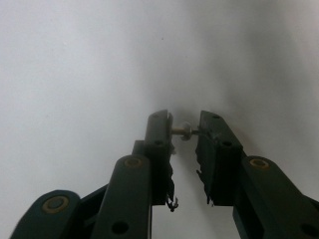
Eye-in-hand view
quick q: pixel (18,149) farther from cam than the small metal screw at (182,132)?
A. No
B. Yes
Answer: B
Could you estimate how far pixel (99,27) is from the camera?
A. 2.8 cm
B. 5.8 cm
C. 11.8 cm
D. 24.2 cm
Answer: C
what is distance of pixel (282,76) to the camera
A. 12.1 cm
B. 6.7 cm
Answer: A
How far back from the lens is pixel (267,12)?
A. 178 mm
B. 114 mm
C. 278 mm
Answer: B
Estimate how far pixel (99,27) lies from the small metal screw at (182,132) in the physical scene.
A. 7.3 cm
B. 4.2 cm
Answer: A
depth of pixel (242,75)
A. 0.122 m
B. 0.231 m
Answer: A
